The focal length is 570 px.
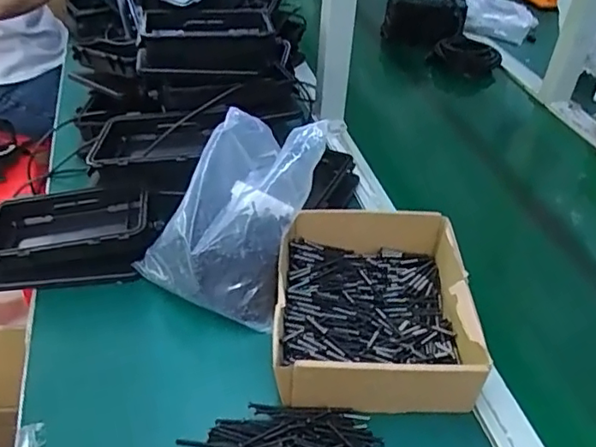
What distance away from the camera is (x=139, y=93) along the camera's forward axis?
83.6 cm

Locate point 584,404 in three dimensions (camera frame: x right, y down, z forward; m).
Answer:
(0.596, 0.377, 1.169)

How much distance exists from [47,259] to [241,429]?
0.286 m

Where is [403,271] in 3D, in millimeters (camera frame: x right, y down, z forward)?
(117, 54, 629)

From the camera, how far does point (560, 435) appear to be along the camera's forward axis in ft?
3.852

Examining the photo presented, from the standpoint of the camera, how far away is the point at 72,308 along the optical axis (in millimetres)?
608

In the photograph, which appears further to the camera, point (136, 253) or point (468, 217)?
point (468, 217)

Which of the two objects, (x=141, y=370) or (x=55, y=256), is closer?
(x=141, y=370)

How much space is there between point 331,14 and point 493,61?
44.3cm

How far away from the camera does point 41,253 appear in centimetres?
61.2

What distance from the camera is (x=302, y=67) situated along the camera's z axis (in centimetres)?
106.7

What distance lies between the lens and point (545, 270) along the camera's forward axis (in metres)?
1.137

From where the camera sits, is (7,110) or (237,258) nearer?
(237,258)

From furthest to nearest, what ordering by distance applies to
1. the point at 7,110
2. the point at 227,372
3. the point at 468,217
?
1. the point at 7,110
2. the point at 468,217
3. the point at 227,372

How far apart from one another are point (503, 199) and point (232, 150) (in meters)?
0.702

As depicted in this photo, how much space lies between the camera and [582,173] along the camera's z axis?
102.2 centimetres

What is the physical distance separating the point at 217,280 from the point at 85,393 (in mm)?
158

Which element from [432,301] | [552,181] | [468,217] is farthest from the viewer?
[468,217]

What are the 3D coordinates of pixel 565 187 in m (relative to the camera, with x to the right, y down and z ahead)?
(0.499, -0.068, 1.056)

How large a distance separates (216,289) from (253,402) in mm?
123

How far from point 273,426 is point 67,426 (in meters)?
0.180

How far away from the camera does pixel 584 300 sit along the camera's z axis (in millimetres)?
1121

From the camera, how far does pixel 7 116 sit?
1385 mm
